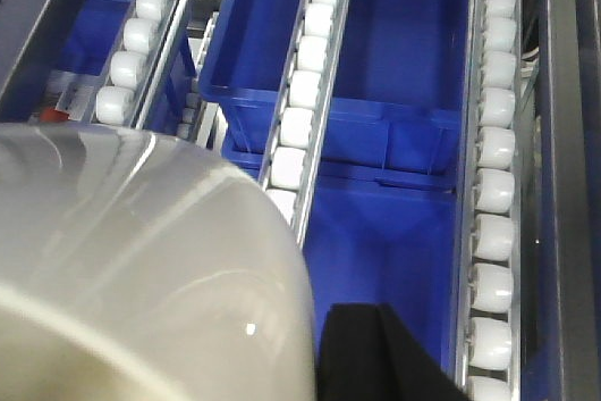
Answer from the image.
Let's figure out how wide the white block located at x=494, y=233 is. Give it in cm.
2.5cm

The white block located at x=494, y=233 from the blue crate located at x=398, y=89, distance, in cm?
48.2cm

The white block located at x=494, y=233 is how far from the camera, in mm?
374mm

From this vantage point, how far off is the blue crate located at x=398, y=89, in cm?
82.3cm

